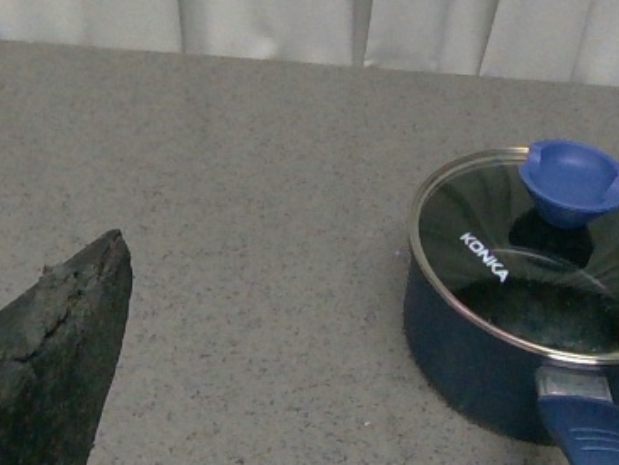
Q1. Find the gripper-frame vertical offset from the pointing axis to the pot at pixel (546, 326). (Unit: centimetres) No need to be exact. Don't use digits.
A1. down eighteen centimetres

Q2. In this wrist-cam shot, is the pot at pixel (546, 326) on the left or the right side of the fingers?
A2. right

Q3. Is the gripper going to be short of the pot at pixel (546, 326) even after moving 7 centimetres in the direction it points? (yes/no)
A3. yes

